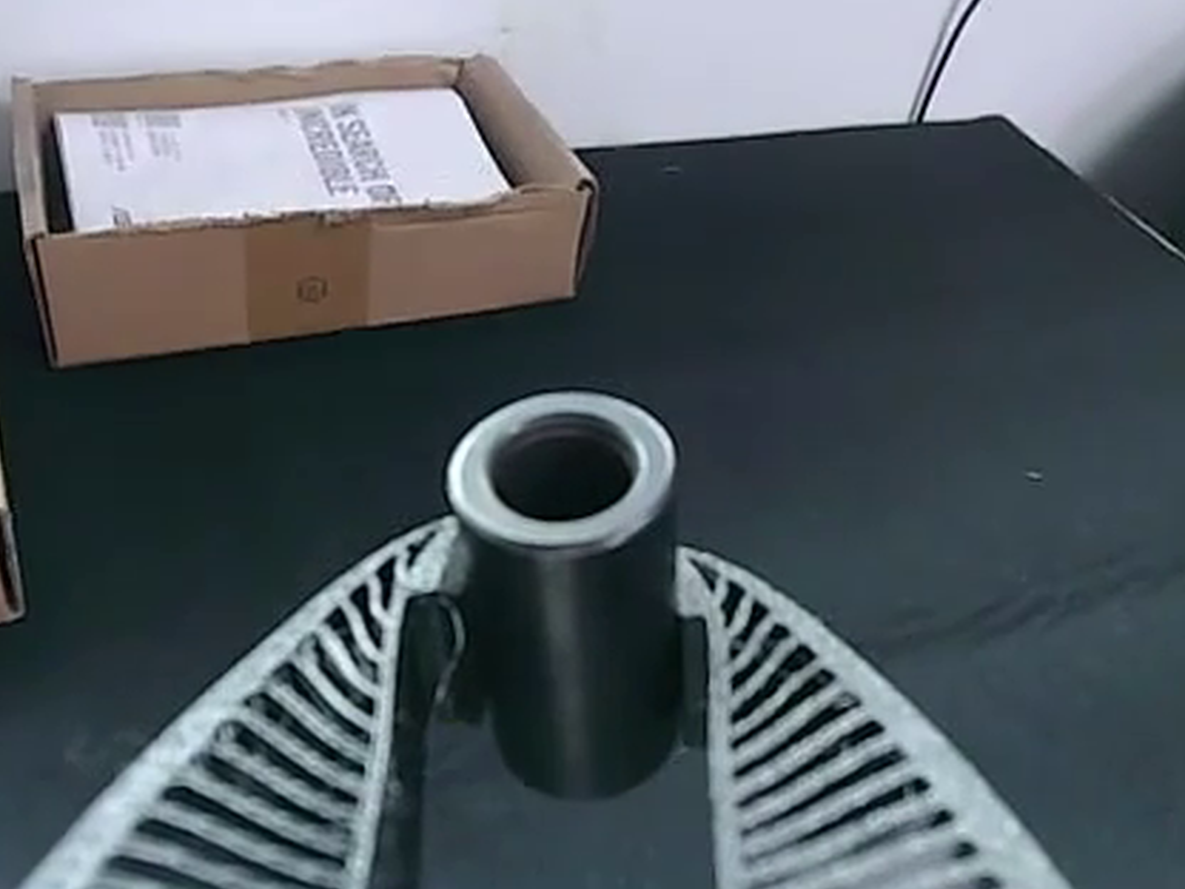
longest dimension the cardboard box at (163,289)
[cm]
Answer:
18.6
